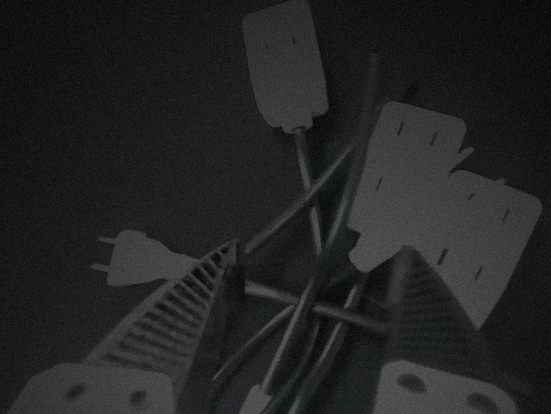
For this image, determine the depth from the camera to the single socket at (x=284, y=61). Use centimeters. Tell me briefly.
Around 16.7 centimetres.
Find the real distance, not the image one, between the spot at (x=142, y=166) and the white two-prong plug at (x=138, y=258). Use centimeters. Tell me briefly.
My estimate is 4.4 centimetres.
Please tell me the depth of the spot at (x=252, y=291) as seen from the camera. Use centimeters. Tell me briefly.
I'd say 16.1 centimetres.
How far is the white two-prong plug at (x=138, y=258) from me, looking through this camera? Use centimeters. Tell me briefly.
Approximately 18.0 centimetres.
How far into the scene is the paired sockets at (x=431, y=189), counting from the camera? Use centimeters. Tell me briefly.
About 13.8 centimetres from the camera.
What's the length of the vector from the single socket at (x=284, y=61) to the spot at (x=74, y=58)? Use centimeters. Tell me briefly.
Estimated: 12.5 centimetres.
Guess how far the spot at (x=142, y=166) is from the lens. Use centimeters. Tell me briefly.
19.1 centimetres or so.
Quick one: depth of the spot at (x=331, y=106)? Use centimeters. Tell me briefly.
Approximately 17.0 centimetres.
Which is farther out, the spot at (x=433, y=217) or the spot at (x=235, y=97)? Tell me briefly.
Looks like the spot at (x=235, y=97).
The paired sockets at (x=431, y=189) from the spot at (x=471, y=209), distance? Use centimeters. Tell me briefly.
approx 1.4 centimetres
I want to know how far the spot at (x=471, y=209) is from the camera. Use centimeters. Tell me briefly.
About 13.3 centimetres.
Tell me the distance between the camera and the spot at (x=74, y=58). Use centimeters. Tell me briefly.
21.6 centimetres from the camera.
